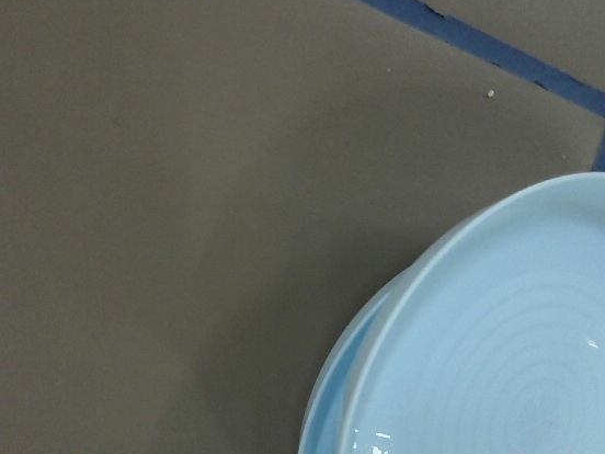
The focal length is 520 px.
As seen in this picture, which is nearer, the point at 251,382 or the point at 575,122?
the point at 251,382

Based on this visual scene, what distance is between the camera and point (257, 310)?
19.0 cm

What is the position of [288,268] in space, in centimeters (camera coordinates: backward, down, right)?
(-19.2, 1.5, -0.5)

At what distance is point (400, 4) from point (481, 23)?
1.41 inches

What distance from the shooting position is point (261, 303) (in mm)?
190

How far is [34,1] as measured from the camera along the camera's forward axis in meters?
0.153

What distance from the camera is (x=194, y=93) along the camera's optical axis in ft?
0.564

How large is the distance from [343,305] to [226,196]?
63 millimetres

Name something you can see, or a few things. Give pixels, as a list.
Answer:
- ringed plate (517, 370)

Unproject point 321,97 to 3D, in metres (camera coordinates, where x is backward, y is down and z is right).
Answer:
(-0.186, -0.047, 0.007)

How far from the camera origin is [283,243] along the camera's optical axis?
190mm

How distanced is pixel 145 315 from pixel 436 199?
120 millimetres

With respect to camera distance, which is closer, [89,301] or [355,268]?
[89,301]

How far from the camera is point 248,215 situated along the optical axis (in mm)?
184

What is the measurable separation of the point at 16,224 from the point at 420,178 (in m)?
0.144

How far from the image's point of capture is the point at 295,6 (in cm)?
17.9

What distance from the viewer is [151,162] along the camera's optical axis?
17.1cm
